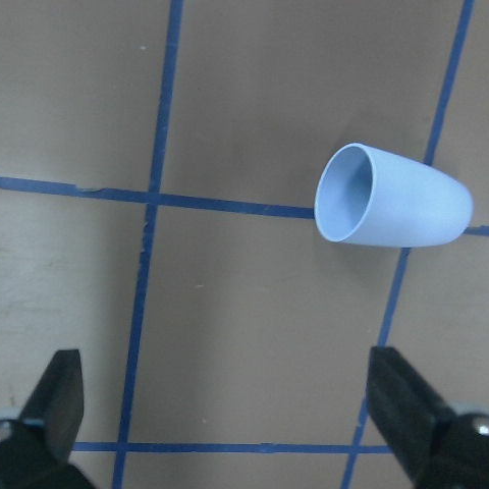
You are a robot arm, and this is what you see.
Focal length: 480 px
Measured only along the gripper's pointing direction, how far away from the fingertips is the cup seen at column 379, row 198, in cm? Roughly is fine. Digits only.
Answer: 19
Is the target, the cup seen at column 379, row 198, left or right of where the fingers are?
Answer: right
